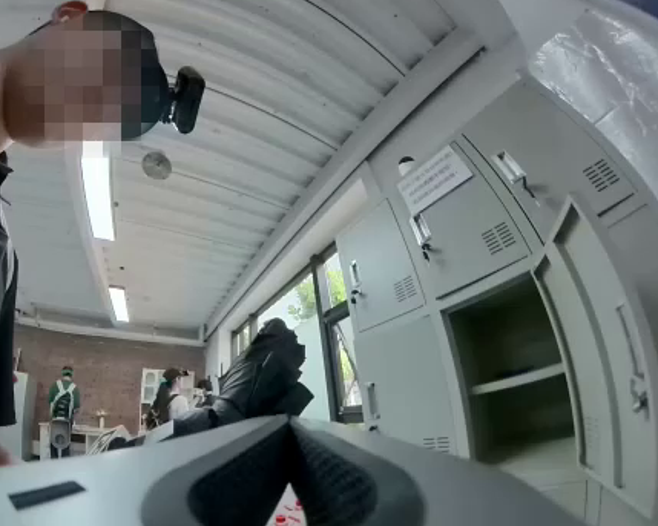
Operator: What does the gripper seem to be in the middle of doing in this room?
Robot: possibly working near an open locker
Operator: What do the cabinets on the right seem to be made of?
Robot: They look like they are made of painted metal.
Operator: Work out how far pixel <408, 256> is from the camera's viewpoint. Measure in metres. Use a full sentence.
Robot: The distance from the camera to pixel <408, 256> is 0.73 m.
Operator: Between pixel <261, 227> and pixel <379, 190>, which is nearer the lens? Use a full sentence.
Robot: Weighing pixel <379, 190> against pixel <261, 227> for camera distance, the nearer is pixel <379, 190>.
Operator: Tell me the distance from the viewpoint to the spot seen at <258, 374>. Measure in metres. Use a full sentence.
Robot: In this image, the depth of the spot seen at <258, 374> is roughly 0.22 m.
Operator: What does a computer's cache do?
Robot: It keeps often-used data close at hand so the computer can get to it faster.
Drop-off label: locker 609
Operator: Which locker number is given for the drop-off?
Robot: locker 609
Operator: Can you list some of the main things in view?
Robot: lockers, windows, ceiling lights, people, a brick wall
